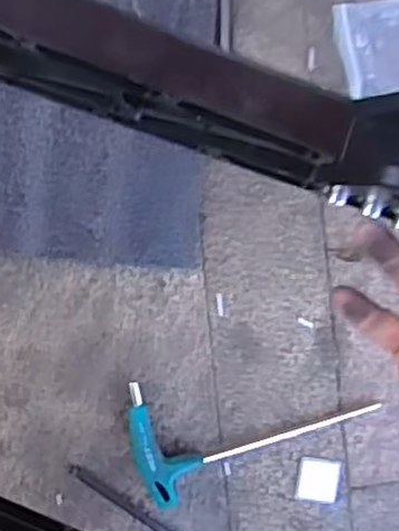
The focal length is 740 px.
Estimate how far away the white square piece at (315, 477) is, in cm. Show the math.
Endpoints: (322, 459), (315, 503)
Physical span ≈ 3.6 cm
Span in the image = √((322 - 315)² + (503 - 459)²) = 45 px
Depth = focal length · physical span / span in the image = 740 · 3.6 / 45 = 59.2 cm
